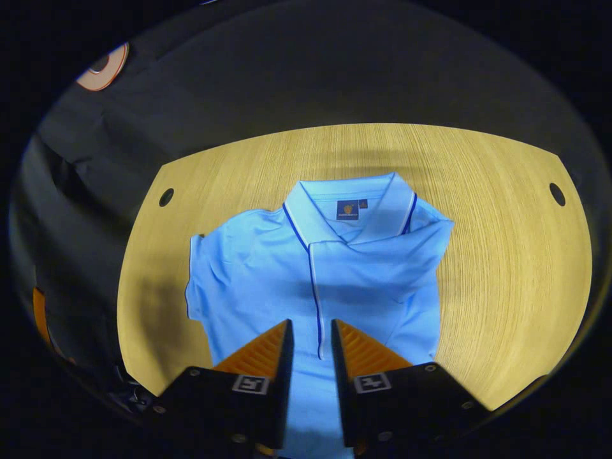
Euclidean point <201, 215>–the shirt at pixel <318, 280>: 258mm.
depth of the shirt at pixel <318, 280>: 224mm.
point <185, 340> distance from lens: 247mm.
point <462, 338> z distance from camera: 152mm.
